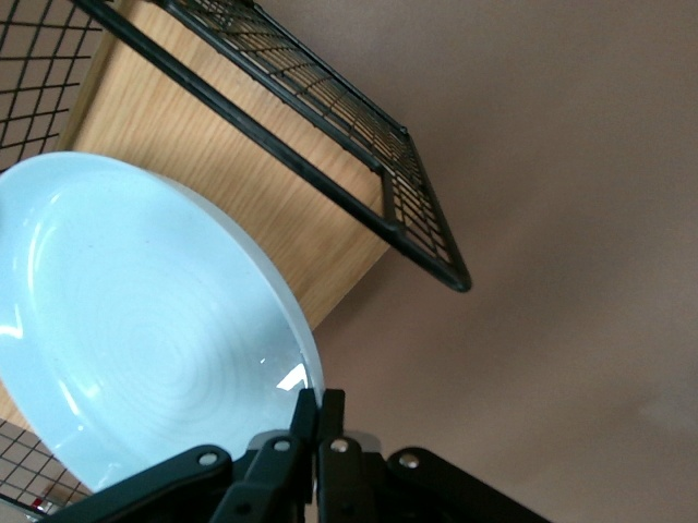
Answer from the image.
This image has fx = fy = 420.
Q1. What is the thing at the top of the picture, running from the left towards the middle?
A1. It is a rack with black wire mesh sides and a light wooden panel.

Q2. How far from the camera would you say the plate near (x=142, y=327) is?
A2. 18.7 cm

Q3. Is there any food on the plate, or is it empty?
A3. The plate is empty.

Q4. I need to know which is nearer the camera, point (x=596, y=264) or point (x=430, y=37).
A4. point (x=430, y=37)

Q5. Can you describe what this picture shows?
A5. A black gripper is at the edge of a shiny, pale bluish-white plate, with a black wire and wood rack behind it and a plain brownish surface to the right.

Q6. Depth estimate for point (x=148, y=132), please.
A6. 18.6 cm

